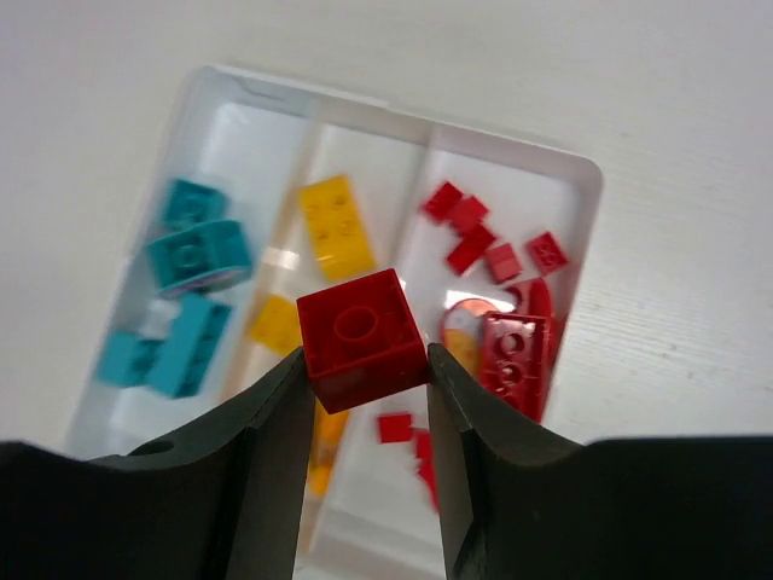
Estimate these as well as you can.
How far away does the glossy red lego at <364, 347> sit from the point where this was shot? 13.2 cm.
how far between the glossy red lego at <364, 347> and the shallow white plastic tray at <259, 135> 24.7 cm.
In the real world, how wide is the glossy red lego at <364, 347>? 3.1 cm.
